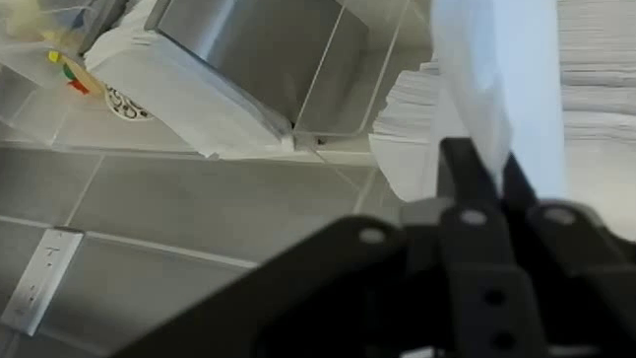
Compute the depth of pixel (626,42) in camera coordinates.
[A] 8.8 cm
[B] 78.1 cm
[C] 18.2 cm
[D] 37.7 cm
D
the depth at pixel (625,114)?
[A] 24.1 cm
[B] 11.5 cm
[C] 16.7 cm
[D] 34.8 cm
D
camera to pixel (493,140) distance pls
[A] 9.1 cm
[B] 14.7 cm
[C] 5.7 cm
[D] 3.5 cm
B
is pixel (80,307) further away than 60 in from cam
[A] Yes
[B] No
B
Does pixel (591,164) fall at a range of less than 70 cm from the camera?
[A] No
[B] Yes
B
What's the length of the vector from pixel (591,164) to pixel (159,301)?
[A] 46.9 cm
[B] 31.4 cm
A
